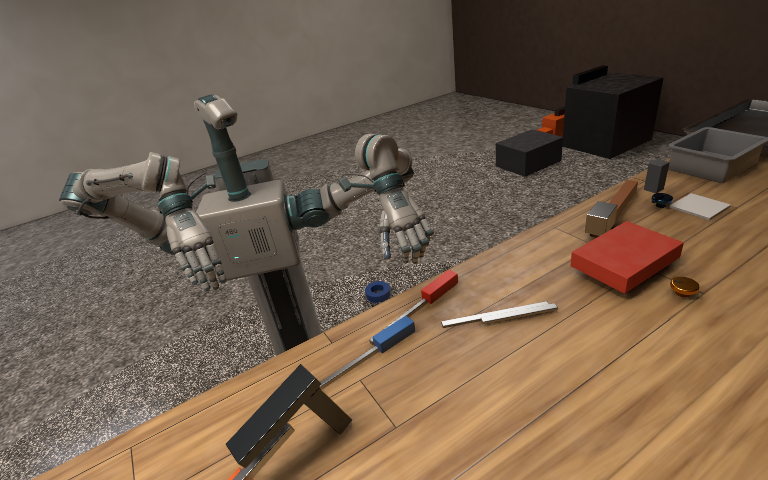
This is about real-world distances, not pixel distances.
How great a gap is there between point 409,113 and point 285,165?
196.1 cm

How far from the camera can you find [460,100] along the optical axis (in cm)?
599.7

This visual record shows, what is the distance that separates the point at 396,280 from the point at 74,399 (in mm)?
1810

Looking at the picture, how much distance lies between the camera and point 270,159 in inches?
195.78

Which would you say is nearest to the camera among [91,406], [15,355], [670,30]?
[91,406]

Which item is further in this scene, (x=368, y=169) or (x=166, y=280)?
(x=166, y=280)

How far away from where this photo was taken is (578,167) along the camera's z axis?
371.8 centimetres

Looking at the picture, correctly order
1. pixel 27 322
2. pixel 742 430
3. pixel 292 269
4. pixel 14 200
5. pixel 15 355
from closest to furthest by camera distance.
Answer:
pixel 742 430 → pixel 292 269 → pixel 15 355 → pixel 27 322 → pixel 14 200

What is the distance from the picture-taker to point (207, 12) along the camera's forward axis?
14.509ft

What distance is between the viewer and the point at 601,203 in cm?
125.6

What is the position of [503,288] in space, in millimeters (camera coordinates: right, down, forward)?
(305, 124, 1116)

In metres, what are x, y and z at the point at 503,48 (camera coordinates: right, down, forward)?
(1.458, -2.337, 5.336)

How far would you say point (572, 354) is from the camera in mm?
908

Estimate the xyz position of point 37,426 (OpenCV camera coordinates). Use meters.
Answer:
(-1.668, 0.898, 2.104)

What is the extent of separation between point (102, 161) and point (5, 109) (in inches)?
32.86

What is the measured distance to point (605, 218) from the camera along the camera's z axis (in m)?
1.189

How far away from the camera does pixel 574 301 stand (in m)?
1.041

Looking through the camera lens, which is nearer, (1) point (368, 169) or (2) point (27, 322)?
(1) point (368, 169)

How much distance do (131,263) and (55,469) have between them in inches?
111.69

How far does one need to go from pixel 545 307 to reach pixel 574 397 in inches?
9.46

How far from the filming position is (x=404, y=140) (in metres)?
4.906

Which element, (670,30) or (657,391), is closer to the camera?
(657,391)

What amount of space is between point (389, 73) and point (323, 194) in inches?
191.63
